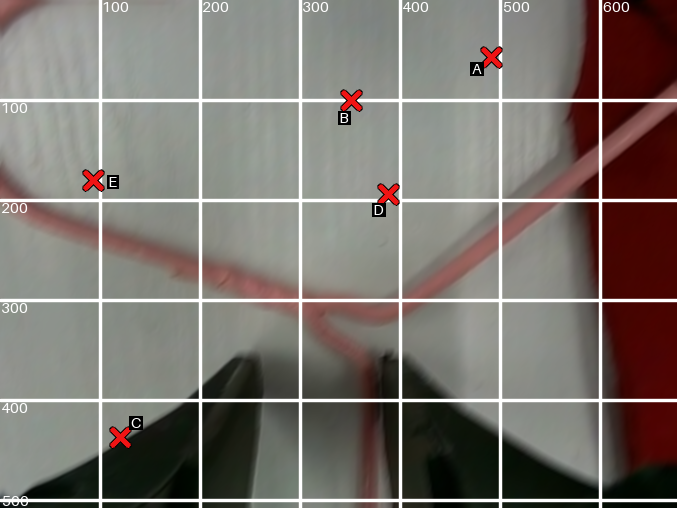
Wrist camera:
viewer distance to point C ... 6 inches
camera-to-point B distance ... 6 inches
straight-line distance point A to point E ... 4 inches
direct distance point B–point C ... 4 inches
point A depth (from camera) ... 6 inches
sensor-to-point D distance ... 6 inches
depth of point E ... 6 inches
